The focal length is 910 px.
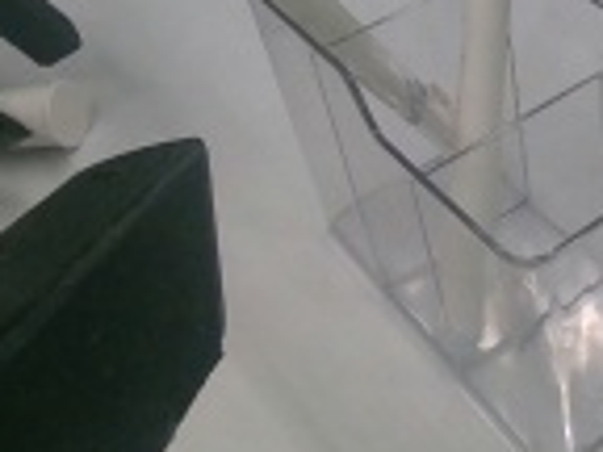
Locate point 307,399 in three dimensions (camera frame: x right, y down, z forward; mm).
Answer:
(3, 50, 279)

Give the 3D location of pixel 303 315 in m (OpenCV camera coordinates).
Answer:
(0.002, 0.028, 0.301)

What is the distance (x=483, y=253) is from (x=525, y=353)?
0.097ft

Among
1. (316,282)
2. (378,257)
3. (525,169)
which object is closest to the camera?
(525,169)

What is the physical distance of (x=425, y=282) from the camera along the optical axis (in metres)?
0.240

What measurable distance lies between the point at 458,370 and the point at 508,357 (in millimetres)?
47

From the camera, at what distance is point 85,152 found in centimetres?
38.8

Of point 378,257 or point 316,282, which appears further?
point 316,282

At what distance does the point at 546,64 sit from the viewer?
241 mm

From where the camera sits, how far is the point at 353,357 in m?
0.285

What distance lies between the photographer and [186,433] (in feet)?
0.925

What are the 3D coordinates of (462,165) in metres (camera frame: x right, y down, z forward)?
(0.038, -0.014, 0.214)

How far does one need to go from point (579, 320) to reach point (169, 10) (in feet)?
1.013

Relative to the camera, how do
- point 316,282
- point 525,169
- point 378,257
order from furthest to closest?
point 316,282, point 378,257, point 525,169

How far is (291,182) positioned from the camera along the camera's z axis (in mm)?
347

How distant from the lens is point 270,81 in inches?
15.52

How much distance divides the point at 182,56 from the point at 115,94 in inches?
1.31

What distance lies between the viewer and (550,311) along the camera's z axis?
0.190 meters

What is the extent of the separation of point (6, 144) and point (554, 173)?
22.1 centimetres

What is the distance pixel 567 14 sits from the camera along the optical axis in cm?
22.3

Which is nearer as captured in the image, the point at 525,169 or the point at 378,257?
the point at 525,169

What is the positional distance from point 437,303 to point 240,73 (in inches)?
7.61
